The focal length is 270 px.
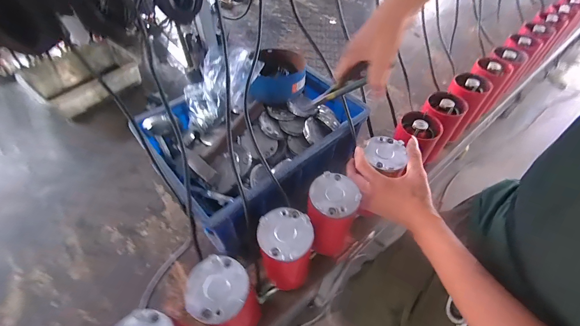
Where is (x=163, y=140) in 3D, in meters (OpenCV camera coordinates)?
(-0.251, -0.044, 0.540)

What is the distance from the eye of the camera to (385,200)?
1.422 feet

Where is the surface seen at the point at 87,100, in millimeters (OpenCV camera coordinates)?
(-546, -168, 735)

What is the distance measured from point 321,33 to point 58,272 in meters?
1.05

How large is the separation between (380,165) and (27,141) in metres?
0.87

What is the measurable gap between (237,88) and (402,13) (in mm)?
322

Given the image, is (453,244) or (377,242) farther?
(377,242)

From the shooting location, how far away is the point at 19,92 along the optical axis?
797 mm

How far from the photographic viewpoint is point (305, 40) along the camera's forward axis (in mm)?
1031

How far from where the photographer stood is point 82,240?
54.3 cm

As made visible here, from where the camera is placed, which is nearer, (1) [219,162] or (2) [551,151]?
(2) [551,151]

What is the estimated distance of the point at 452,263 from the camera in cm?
34.8

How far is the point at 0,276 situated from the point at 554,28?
145.8cm

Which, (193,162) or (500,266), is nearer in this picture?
(500,266)

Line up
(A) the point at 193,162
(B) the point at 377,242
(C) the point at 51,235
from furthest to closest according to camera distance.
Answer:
(B) the point at 377,242 → (C) the point at 51,235 → (A) the point at 193,162

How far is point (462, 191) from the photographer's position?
1537 mm

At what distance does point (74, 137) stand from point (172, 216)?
1.242 ft

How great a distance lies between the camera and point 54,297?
481 mm

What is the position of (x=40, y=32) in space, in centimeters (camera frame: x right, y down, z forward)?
(-30.3, -15.8, 33.1)

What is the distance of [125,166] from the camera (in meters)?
0.65

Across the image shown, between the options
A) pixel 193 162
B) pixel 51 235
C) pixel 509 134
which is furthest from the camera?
pixel 509 134

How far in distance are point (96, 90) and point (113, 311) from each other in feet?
1.94

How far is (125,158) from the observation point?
66.5 cm
